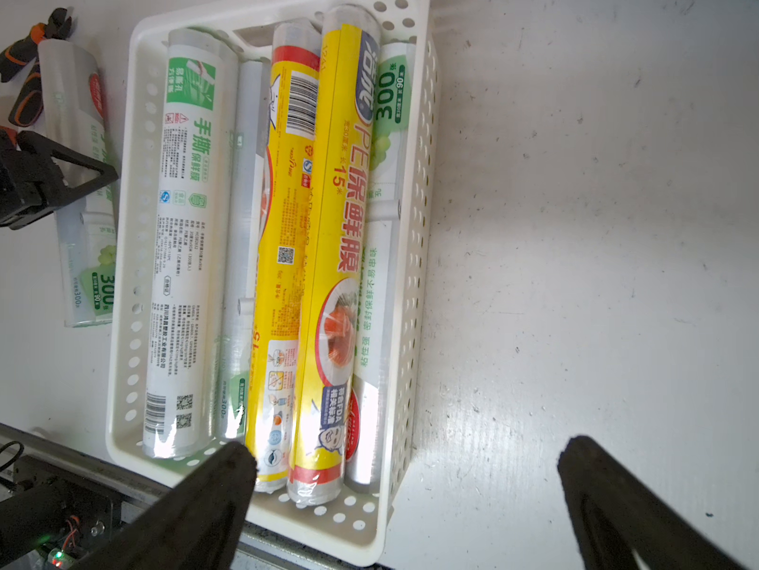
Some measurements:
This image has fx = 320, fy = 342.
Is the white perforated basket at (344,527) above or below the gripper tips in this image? Below.
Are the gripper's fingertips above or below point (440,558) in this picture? Above.
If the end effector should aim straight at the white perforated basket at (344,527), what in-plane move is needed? Left 4.0 cm, down 14.3 cm.
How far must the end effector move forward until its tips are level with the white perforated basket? ~6.0 cm.
